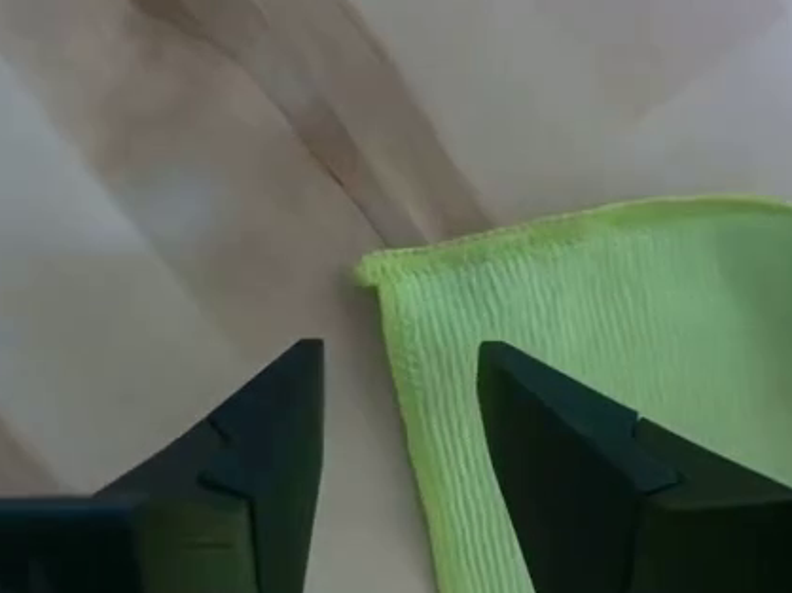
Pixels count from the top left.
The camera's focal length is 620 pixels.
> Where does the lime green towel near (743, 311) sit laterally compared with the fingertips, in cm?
Should be 7.0 cm to the right.
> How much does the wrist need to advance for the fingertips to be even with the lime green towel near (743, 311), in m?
Something like 0.020 m.
